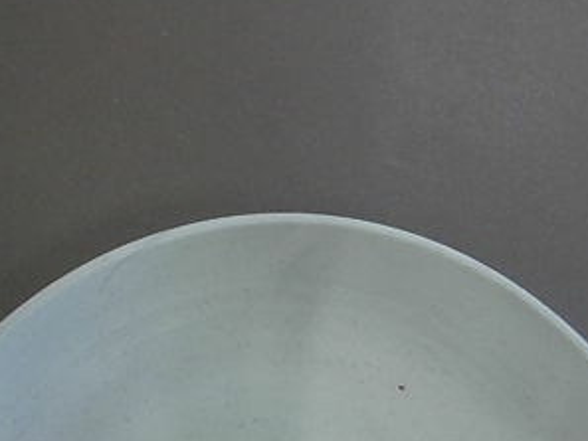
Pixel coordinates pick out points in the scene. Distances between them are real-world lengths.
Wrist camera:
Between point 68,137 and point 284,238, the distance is 2.9in.
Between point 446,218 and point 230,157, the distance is 2.6in.
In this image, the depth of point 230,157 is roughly 10.5in.
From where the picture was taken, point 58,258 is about 9.9in away.
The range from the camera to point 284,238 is 9.3in.
